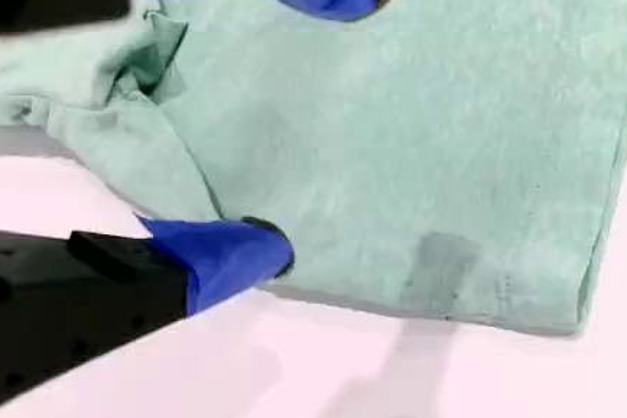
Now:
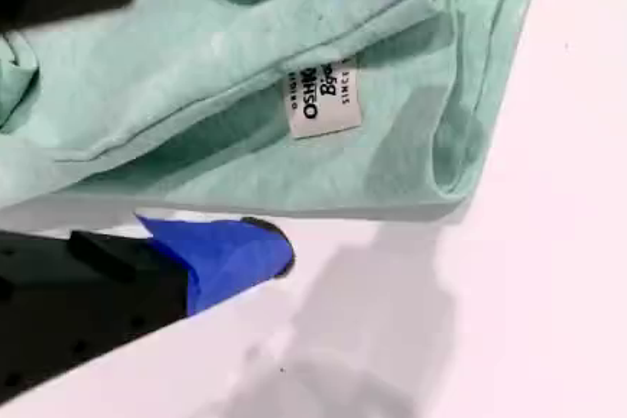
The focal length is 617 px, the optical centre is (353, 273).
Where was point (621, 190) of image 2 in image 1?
out of view
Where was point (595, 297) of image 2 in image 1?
out of view
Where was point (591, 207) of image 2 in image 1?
out of view
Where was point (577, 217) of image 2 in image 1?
out of view
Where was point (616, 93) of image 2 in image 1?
out of view
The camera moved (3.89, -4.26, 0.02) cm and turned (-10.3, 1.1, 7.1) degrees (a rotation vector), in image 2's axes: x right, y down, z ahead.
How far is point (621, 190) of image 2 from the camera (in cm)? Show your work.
Same point in image 1: out of view, so can't triangulate
Depth ~ 11.5 cm
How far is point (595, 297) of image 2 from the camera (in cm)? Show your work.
Same point in image 1: out of view, so can't triangulate
Depth ~ 11.5 cm
